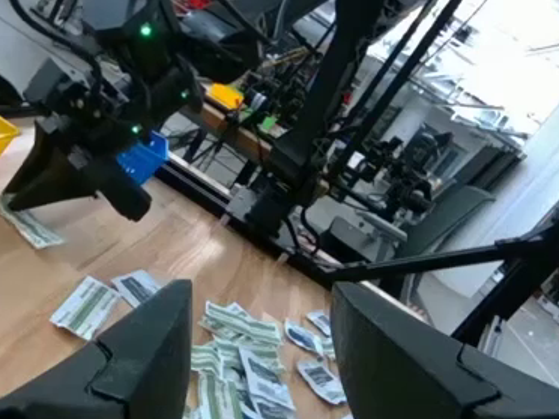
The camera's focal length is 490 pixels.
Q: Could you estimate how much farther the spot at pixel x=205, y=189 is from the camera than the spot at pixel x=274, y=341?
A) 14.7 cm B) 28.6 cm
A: B
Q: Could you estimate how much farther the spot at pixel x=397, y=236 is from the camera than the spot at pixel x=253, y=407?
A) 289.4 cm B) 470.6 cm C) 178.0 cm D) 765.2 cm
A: C
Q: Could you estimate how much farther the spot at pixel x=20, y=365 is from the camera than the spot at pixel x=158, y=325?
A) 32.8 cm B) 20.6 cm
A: B
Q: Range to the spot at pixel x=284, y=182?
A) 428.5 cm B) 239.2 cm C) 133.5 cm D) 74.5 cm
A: D
